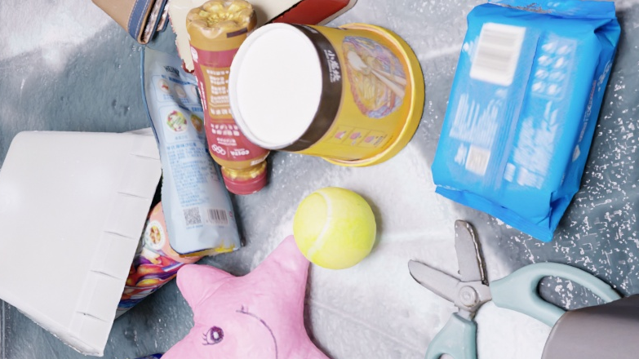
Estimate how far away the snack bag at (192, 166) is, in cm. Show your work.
Endpoints: (167, 53), (207, 254)
True size ≈ 18.9 cm
Size in the image = √((207 - 167)² + (254 - 53)²) = 205 px
Focal length ≈ 750 px
Depth = focal length × true size / size in the image = 750 × 18.9 / 205 = 69.1 cm
